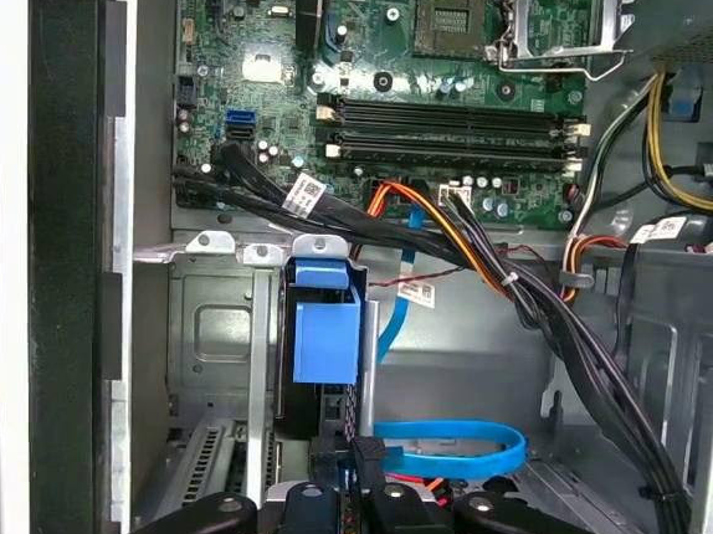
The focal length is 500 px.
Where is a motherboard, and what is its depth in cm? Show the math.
Pixel: (353, 76)
Opposite edges: (175, 97), (583, 97)
Span in pixels = 583 − 175 = 408 px
Actual span ≈ 24.3 cm
Depth = focal length × actual span ÷ span in pixels = 500 × 24.3 ÷ 408 = 29.8 cm
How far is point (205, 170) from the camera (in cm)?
27.6
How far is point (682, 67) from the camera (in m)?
0.281
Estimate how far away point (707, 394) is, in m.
0.206
